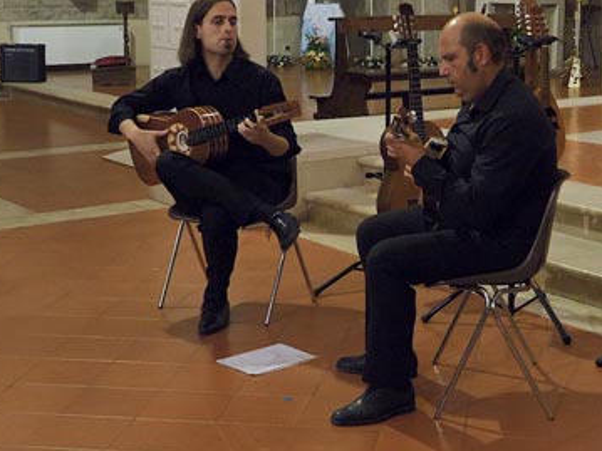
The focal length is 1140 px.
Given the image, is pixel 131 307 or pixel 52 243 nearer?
pixel 131 307

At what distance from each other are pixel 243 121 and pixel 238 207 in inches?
14.2

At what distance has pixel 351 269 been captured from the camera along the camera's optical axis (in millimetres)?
5261

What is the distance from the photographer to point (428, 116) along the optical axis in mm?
8228

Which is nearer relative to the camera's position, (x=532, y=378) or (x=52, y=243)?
(x=532, y=378)

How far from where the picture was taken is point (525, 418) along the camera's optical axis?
149 inches

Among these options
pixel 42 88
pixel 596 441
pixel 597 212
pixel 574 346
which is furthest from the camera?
pixel 42 88

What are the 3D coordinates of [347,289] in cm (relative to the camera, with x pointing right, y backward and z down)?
(22, -537, 30)

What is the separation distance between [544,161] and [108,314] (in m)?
2.22

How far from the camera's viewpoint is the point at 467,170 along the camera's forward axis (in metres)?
3.77

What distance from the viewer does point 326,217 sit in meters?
6.60

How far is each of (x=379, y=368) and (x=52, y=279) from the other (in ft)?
7.67

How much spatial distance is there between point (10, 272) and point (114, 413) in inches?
79.7

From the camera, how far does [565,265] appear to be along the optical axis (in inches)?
201

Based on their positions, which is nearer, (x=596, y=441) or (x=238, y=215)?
(x=596, y=441)

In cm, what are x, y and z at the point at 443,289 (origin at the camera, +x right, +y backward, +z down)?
(66, -528, 30)

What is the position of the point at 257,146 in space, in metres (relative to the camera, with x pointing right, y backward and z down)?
(-0.18, -4.85, -0.33)

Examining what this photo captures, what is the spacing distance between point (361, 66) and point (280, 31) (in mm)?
5453

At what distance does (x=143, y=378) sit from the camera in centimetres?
425

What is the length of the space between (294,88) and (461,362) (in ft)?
31.9

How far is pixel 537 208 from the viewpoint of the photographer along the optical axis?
144 inches

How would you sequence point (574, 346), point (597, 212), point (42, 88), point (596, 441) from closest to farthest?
point (596, 441), point (574, 346), point (597, 212), point (42, 88)

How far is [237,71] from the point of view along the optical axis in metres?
4.85
